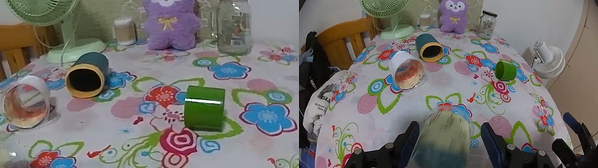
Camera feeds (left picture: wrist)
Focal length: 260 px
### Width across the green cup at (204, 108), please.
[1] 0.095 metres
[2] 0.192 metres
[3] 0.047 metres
3

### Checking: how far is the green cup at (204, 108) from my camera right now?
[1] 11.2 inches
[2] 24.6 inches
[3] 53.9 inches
1

